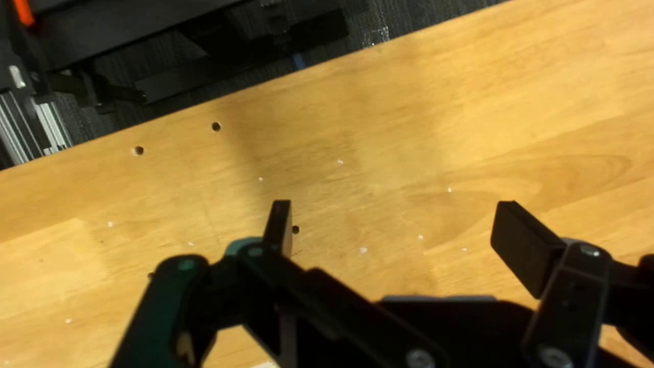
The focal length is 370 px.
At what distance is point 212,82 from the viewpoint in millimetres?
1085

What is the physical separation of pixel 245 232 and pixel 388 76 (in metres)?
0.218

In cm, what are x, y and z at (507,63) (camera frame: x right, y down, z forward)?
(18.0, -12.3, 37.8)

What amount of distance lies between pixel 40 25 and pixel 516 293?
21.98 inches

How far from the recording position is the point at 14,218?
388mm

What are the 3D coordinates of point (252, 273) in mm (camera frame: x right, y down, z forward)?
(-21, 24, 104)

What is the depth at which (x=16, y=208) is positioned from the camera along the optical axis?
1.270 ft

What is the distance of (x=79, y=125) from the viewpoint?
1.119 metres

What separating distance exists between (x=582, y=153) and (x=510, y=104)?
0.095 m

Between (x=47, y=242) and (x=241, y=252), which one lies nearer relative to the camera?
(x=241, y=252)

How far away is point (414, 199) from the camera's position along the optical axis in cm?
39.6

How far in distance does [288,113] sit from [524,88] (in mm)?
242

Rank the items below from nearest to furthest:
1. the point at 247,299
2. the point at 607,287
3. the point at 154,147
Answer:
the point at 607,287
the point at 247,299
the point at 154,147

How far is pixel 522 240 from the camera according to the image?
0.138m

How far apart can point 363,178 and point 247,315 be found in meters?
0.286

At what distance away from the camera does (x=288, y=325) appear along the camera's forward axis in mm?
95

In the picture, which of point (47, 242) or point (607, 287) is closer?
point (607, 287)

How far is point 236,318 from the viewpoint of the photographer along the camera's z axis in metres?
0.115

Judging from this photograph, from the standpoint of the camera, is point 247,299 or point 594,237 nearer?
point 247,299

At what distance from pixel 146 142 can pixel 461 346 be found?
0.375 meters

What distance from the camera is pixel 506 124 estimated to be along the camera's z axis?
0.387 m

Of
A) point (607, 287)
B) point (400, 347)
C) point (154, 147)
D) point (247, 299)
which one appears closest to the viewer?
point (400, 347)

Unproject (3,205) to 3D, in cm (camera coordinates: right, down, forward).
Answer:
(-33.5, 2.1, 38.7)
